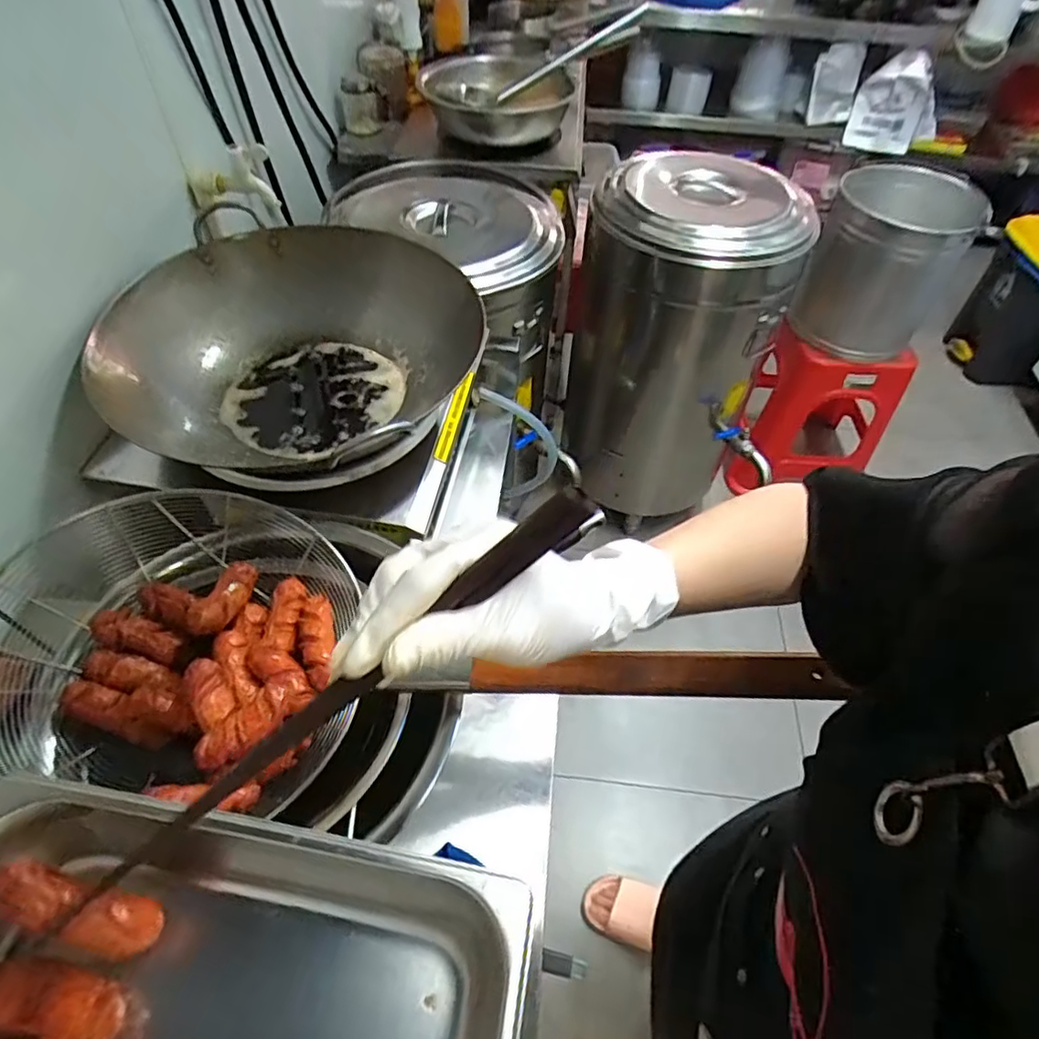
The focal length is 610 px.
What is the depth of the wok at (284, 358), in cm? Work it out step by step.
Opposite edges: (91, 325), (476, 366)
Actual size: about 50.1 cm
Size in pixels = sqrt((476 - 91)^2 + (366 - 325)^2) = 387 px
Distance = focal length * actual size / size in pixels = 610 * 50.1 / 387 = 79.0 cm
